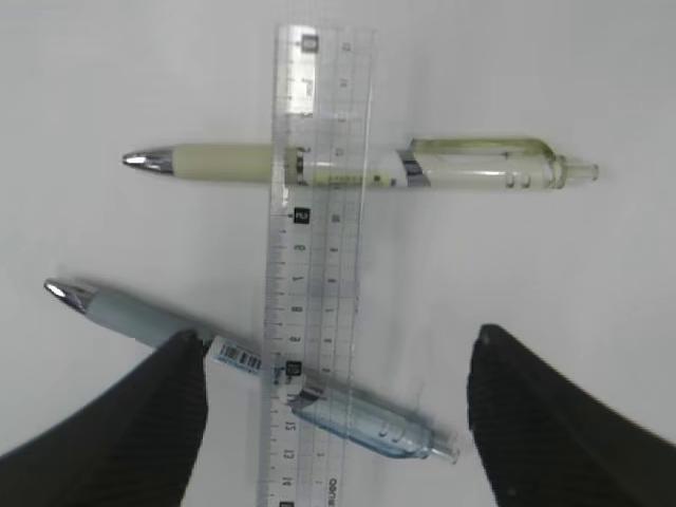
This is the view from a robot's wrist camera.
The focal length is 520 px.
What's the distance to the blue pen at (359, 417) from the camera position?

17.7 cm

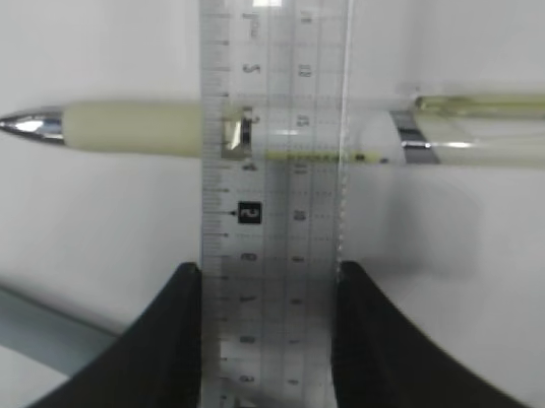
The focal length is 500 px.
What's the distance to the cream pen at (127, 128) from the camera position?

10.6 cm

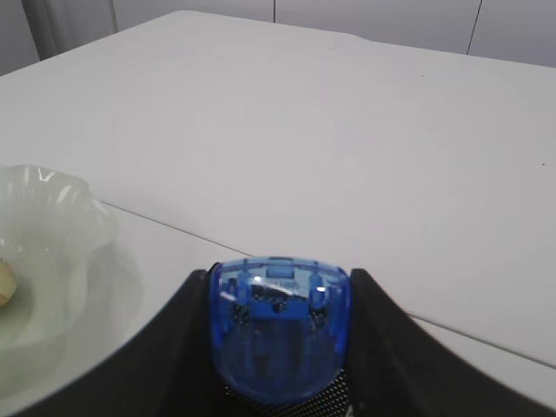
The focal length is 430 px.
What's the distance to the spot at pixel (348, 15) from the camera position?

86.3 cm

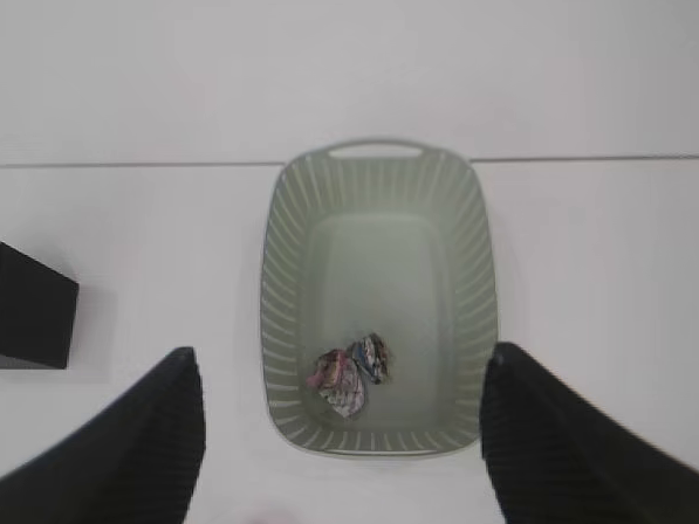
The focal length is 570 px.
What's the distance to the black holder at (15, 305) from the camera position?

42.2 cm

